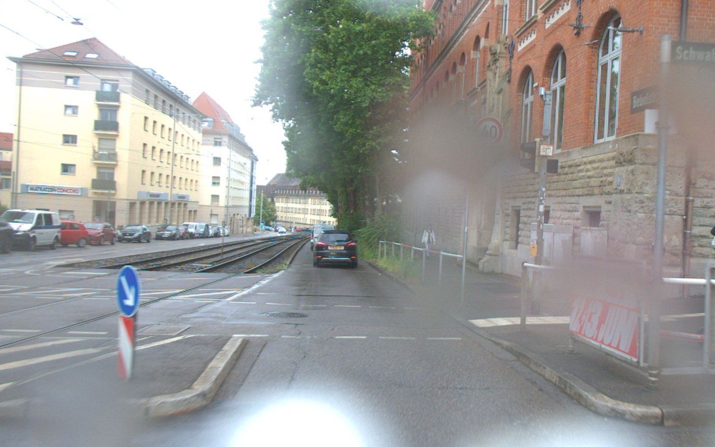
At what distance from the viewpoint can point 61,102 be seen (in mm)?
70260

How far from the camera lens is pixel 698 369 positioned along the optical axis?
6104 millimetres

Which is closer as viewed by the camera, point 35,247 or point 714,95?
point 714,95

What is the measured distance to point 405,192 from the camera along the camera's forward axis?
215ft

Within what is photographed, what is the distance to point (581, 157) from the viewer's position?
17.0m

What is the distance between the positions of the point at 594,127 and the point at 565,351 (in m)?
10.1

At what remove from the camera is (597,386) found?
6.39 m

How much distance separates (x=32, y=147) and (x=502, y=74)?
57738 mm

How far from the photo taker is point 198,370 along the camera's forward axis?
647 cm

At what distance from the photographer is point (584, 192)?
16.5m

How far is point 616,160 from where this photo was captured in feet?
48.2

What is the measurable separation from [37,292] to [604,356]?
11.5 metres

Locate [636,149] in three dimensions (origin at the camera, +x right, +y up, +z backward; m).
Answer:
(5.51, 1.40, -13.64)

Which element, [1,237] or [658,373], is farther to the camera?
[1,237]

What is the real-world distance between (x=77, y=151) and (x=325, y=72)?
42.2 meters

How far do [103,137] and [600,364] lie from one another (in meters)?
69.7

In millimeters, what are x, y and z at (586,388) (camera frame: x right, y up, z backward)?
(2098, -1442, -6350)

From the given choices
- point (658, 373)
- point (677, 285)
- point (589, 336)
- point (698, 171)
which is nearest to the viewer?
point (677, 285)

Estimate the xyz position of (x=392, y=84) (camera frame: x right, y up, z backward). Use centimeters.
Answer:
(178, 681, -3607)

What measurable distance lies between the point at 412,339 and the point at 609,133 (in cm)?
907

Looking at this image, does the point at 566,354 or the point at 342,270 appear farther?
the point at 342,270

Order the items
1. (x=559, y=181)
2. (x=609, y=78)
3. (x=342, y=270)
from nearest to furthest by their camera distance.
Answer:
1. (x=609, y=78)
2. (x=559, y=181)
3. (x=342, y=270)

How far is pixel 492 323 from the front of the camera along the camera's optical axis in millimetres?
11245
